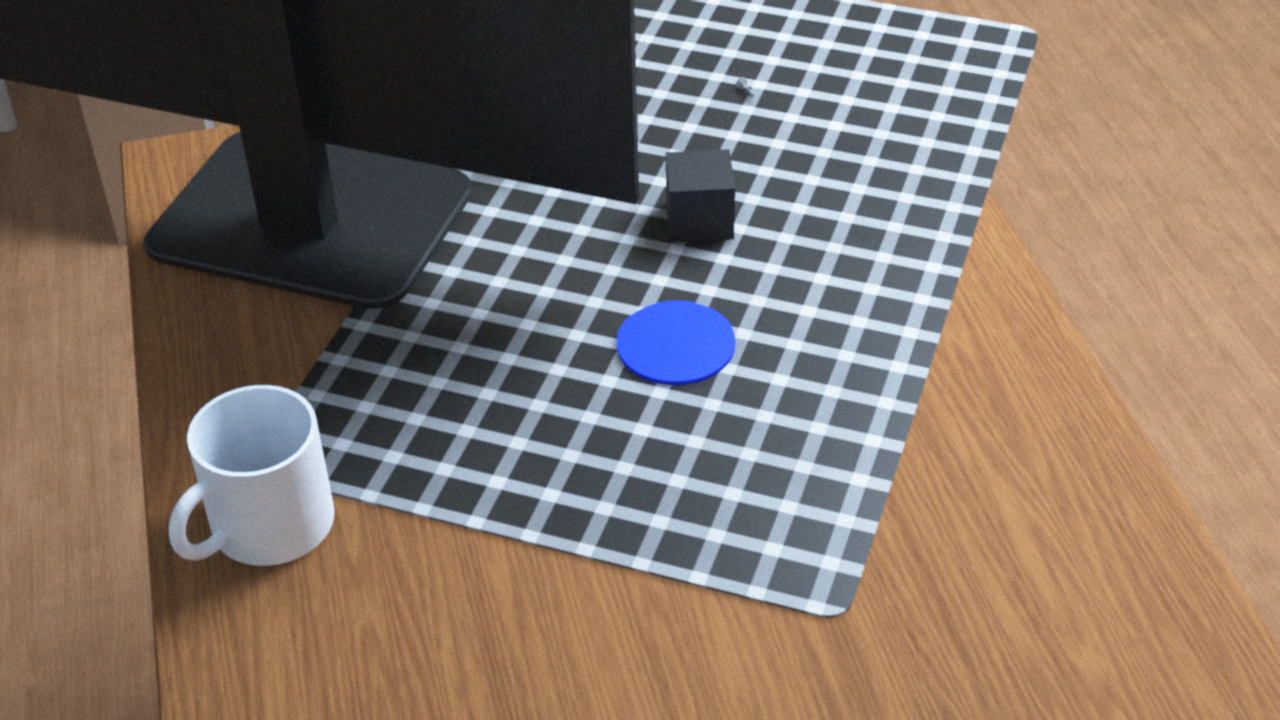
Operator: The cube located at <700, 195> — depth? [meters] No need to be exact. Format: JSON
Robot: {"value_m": 1.4}
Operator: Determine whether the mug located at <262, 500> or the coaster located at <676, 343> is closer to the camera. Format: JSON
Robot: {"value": "mug"}
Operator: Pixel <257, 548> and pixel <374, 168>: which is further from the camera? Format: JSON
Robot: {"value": "pixel <374, 168>"}
